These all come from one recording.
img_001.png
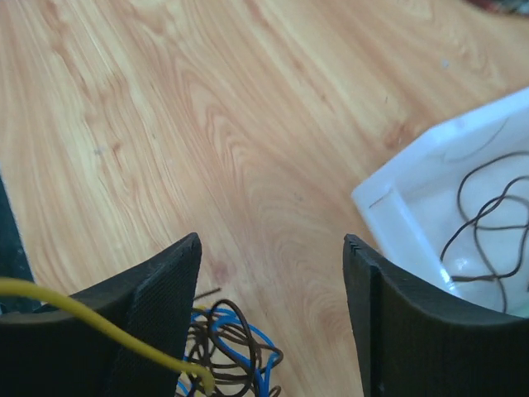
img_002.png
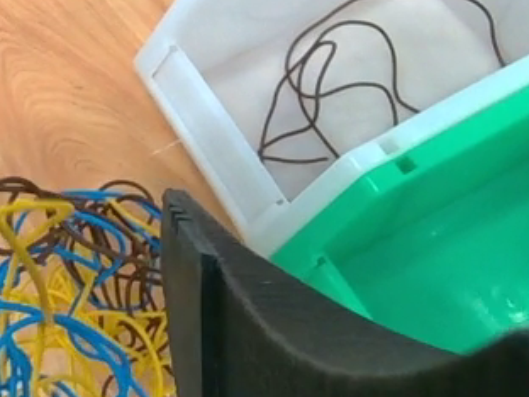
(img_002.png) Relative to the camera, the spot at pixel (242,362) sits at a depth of 7.8 cm.
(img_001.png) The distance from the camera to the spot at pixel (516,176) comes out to 24.7 cm.
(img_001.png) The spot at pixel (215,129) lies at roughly 28.5 cm from the camera.
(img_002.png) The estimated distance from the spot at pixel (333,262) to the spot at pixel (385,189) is 6.4 cm.
